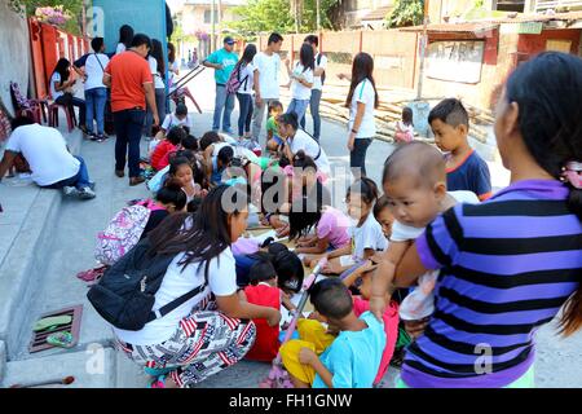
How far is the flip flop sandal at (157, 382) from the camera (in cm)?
268.3
